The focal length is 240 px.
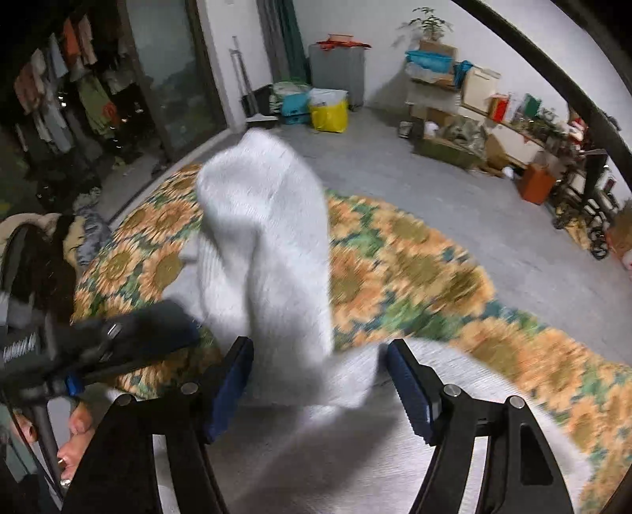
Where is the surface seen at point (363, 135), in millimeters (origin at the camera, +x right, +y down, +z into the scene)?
(366, -1123, 1702)

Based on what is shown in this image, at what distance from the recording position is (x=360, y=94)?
1.92 metres

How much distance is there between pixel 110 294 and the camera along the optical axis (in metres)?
0.21

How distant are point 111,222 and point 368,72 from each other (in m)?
2.68

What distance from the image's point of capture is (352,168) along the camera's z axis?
1441 millimetres

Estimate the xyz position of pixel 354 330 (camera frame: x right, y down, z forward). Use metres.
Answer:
(0.026, 0.040, 0.172)

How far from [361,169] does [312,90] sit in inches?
34.67

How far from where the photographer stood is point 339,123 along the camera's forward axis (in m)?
1.67

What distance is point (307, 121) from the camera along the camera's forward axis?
6.114 ft

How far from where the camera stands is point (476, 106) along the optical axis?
3.772 ft

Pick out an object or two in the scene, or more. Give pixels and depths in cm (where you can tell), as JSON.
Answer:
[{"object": "yellow bag", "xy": [330, 115], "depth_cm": 158.2}, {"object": "cloth", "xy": [415, 269], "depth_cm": 20.0}, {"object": "sweater", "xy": [269, 237]}]

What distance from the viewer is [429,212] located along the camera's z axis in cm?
118.7

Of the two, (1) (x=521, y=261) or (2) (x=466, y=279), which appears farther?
(1) (x=521, y=261)

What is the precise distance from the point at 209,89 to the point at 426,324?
2369 mm

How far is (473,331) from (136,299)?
309mm

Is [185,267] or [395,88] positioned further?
[395,88]

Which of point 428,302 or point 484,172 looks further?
point 484,172

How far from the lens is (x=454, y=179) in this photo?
133.9 centimetres
